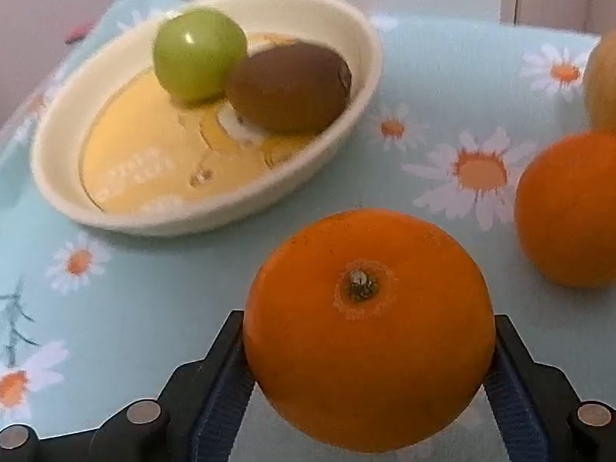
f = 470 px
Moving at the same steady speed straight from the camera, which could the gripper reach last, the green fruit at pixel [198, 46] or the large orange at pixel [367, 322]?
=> the green fruit
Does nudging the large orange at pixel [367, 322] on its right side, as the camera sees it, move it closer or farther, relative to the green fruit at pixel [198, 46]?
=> closer
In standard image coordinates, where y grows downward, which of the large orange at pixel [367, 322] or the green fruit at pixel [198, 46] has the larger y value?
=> the large orange
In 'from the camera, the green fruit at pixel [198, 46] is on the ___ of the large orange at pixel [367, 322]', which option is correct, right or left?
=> left
